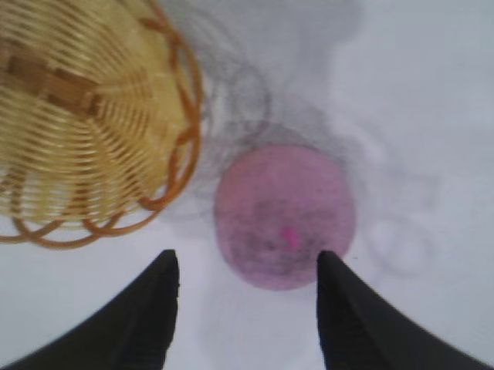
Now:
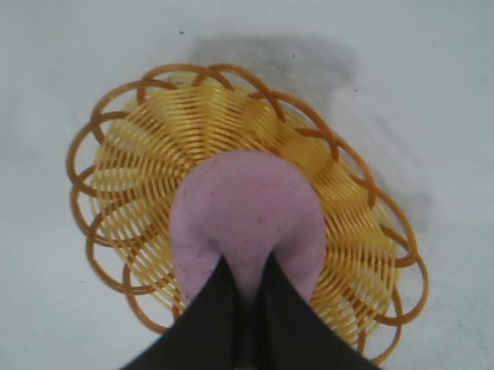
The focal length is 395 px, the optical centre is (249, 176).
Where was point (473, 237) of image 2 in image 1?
[296, 31]
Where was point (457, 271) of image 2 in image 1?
[291, 81]
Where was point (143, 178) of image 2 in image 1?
out of view
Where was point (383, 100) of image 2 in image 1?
out of view
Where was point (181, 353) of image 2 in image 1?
on the gripper
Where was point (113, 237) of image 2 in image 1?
out of view
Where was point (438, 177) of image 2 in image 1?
out of view
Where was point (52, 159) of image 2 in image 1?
out of view
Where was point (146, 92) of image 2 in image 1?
out of view
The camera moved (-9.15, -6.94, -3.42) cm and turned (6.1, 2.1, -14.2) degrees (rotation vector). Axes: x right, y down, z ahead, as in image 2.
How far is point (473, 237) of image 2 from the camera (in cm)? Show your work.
In image 1: (296, 31)
Lens distortion: small
With the camera's turn undone = (296, 31) rotated by (-6.1, -2.1, 14.2) degrees = (308, 91)
Shift in x = 308 - 473 = -165 px
Pixels from centre = 308 - 249 = 59 px
Depth = (focal length × move right - pixels from centre × move ahead) / shift = (395 × (-9.15) - 59 × (-3.42)) / (-165) = (-3614.25 - (-201.78)) / (-165) = -3412.47 / (-165) = 20.7 cm
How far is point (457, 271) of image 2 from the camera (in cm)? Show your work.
In image 1: (291, 81)
Lens distortion: small
With the camera's turn undone = (291, 81) rotated by (-6.1, -2.1, 14.2) degrees = (292, 135)
Shift in x = 292 - 457 = -165 px
Pixels from centre = 292 - 249 = 43 px
Depth = (focal length × move right - pixels from centre × move ahead) / shift = (395 × (-9.15) - 43 × (-3.42)) / (-165) = (-3614.25 - (-147.06)) / (-165) = -3467.19 / (-165) = 21.0 cm
